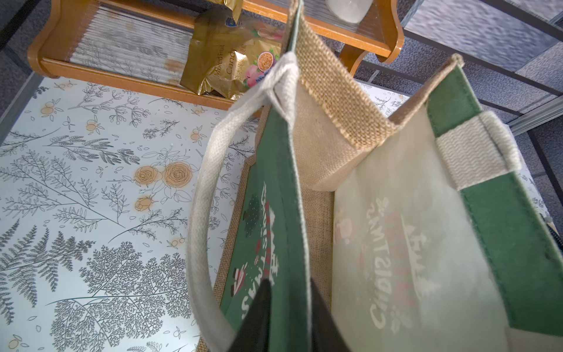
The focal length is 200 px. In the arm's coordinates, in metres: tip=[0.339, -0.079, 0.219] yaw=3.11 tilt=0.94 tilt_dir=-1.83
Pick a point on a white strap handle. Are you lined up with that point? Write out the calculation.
White strap handle: at (280, 81)
Spot straight below the gripper: (284, 286)
Offset right in the picture: about -0.014 m
Offset up in the picture: about 0.077 m
Picture right, in the arm's axes = (cos(yaw), sin(yaw)) = (cos(3.11), sin(3.11)) = (-1.000, 0.032)
Picture up, in the arm's axes = (-sin(yaw), cos(yaw)) = (-0.032, -1.000)
Move = offset right * picture right + offset up * picture up = -0.014 * (-1.000, 0.032) + 0.077 * (-0.032, -1.000) = (0.012, -0.077) m
Target = tip + move = (0.339, -0.079) + (0.012, -0.077) = (0.351, -0.156) m
Distance to move = sqrt(0.012^2 + (-0.077)^2) = 0.078 m
Lined up (within 0.02 m)? 0.078 >= 0.02, so no
